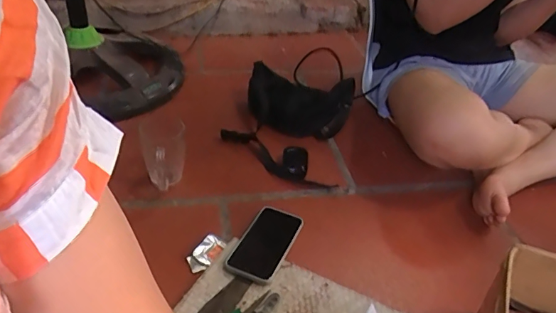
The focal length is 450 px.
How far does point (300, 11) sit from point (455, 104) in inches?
29.10

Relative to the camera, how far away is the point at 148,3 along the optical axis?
1316mm

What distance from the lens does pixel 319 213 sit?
0.804 metres

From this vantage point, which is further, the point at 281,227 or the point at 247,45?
the point at 247,45

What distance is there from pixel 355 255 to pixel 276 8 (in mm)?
924

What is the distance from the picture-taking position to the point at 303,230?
785 mm

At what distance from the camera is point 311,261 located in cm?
74.3

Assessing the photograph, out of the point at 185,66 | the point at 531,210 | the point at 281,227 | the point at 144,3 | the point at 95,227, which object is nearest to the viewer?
the point at 95,227

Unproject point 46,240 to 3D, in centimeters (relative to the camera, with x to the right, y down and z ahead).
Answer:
(-11.6, 4.2, 22.6)

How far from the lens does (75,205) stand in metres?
0.235

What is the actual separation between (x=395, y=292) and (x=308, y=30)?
946mm

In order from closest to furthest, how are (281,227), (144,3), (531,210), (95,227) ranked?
(95,227) < (281,227) < (531,210) < (144,3)

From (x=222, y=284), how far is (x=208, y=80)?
0.610 m

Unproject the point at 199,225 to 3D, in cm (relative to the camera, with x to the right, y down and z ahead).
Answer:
(-13.2, 11.7, 76.1)

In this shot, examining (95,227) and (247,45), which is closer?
(95,227)

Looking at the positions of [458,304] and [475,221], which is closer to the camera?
[458,304]

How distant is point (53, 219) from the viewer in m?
0.227

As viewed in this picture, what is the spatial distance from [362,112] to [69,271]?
0.882 m

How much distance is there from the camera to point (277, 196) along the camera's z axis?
83.2cm

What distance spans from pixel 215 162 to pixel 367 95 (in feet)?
1.304

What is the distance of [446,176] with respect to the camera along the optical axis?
90.9 centimetres

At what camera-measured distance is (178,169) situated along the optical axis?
832mm

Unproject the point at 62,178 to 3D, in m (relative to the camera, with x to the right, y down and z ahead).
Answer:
(-0.110, 0.011, 0.231)
